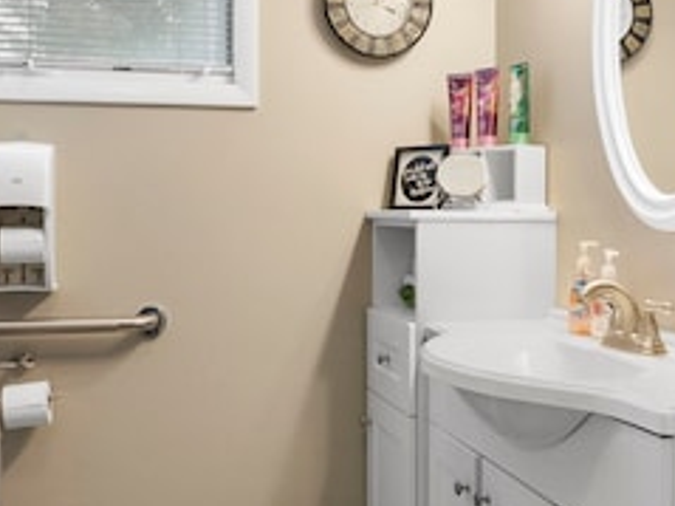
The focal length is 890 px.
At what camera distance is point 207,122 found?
8.09 feet

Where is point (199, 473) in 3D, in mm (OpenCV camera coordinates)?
(-384, 604, 2520)

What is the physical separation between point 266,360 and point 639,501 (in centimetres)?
140

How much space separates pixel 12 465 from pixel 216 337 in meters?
0.62

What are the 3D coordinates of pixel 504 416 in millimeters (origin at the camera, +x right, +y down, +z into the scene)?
(289, 281, 1572)

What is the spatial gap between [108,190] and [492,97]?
107cm

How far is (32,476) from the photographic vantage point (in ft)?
7.92

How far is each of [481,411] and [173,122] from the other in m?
1.25

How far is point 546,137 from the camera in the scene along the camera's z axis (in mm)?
2353

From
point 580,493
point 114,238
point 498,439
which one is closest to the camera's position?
point 580,493

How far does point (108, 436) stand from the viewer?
2.46m

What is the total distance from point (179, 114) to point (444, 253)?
83 centimetres

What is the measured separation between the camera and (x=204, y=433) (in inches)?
99.0

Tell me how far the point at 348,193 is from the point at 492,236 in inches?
19.1

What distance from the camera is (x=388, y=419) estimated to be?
7.91 feet

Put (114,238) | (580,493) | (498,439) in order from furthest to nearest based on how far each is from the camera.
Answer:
1. (114,238)
2. (498,439)
3. (580,493)

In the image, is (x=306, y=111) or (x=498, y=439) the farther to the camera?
(x=306, y=111)

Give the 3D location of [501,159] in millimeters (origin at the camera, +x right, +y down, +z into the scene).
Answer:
(441, -255, 2390)

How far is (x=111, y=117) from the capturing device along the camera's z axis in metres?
2.41

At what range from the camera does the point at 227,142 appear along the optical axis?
2480 mm

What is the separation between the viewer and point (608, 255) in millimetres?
1940

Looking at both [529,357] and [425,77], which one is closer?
[529,357]

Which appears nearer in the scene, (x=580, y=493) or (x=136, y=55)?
(x=580, y=493)
